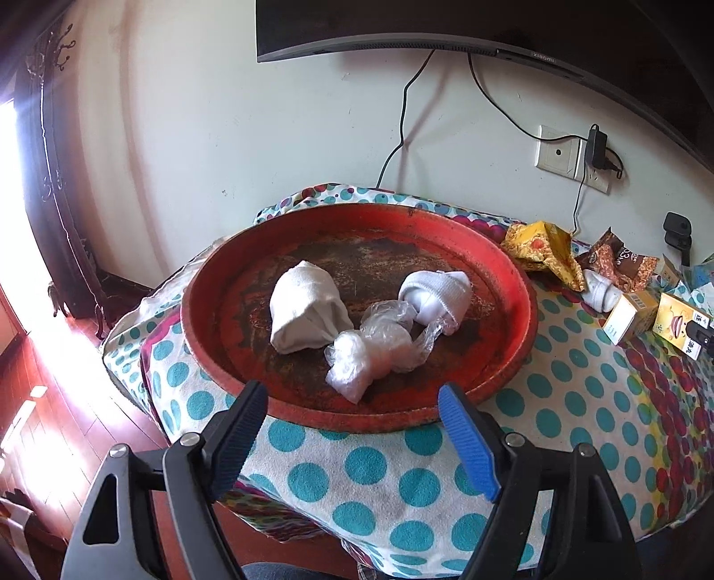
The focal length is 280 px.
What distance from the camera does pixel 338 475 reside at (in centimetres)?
13.8

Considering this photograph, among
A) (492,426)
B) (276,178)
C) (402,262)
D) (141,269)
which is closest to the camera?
(492,426)

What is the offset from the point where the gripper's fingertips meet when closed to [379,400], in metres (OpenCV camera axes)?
(0.018, 0.028, 0.047)

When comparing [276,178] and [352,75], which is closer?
[352,75]

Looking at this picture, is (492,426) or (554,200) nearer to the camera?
(492,426)

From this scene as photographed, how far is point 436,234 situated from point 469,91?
0.982 ft

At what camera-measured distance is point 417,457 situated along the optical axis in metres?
0.14

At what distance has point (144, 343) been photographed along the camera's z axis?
21.7cm

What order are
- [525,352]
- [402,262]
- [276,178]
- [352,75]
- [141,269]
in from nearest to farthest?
[525,352], [402,262], [352,75], [276,178], [141,269]

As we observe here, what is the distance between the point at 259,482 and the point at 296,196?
0.49 m

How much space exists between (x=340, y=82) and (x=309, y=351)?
1.683ft

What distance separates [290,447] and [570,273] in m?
0.34

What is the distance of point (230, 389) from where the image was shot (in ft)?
0.46

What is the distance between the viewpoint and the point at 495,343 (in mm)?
213

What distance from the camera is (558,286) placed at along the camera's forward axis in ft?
0.92

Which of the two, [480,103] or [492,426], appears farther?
[480,103]

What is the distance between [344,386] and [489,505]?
0.12m

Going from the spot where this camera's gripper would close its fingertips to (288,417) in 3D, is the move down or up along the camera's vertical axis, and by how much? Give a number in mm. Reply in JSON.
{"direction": "down", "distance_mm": 21}

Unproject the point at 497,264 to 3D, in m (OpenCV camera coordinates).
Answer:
(0.159, -0.047, 0.270)

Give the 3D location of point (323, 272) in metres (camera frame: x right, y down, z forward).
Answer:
(-0.024, -0.029, 0.221)

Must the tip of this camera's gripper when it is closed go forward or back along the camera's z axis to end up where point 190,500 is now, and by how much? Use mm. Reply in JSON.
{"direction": "back", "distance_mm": 86}

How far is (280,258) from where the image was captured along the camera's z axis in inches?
12.91

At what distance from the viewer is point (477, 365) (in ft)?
0.65

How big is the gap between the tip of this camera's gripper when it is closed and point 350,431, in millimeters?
26

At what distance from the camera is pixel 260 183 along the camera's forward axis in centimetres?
60.9

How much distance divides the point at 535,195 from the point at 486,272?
287mm

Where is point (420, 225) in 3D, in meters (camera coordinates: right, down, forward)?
(0.093, -0.113, 0.359)
